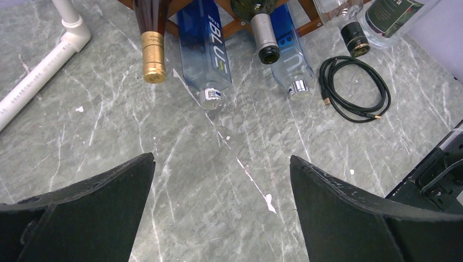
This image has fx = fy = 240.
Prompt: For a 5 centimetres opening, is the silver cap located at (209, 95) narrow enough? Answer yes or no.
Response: yes

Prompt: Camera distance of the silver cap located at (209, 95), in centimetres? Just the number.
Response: 35.7

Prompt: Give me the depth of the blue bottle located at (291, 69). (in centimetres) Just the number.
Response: 39.6

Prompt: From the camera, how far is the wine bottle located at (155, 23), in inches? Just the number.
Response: 12.4

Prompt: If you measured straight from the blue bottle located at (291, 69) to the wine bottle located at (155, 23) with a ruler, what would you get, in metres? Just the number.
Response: 0.224

